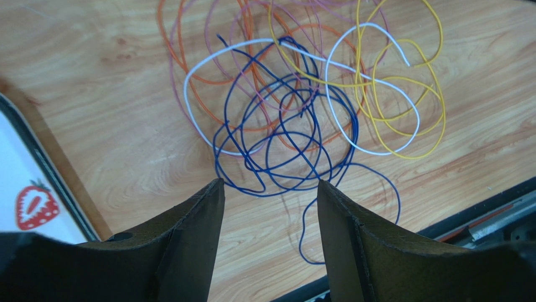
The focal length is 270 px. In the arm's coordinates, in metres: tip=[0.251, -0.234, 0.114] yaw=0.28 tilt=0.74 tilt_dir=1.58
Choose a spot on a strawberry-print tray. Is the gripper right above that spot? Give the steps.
Strawberry-print tray: pixel (39, 209)
Spot straight below the gripper: (244, 156)
Offset right in the picture ≈ -0.163 m
Offset up in the picture ≈ -0.036 m
Picture right, in the arm's axes = (cos(yaw), sin(yaw)) = (cos(0.28), sin(0.28)) = (0.961, 0.276)
Picture up, in the arm's axes = (-sin(yaw), cos(yaw)) = (-0.276, 0.961)
Move = offset right * picture right + offset up * picture up = -0.163 * (0.961, 0.276) + (-0.036) * (-0.276, 0.961) = (-0.147, -0.080) m
New position = tip + move = (0.251, -0.234) + (-0.147, -0.080) = (0.104, -0.314) m
Distance to move = sqrt((-0.147)^2 + (-0.080)^2) = 0.167 m
Lined up (within 0.02 m)? 0.167 >= 0.02, so no
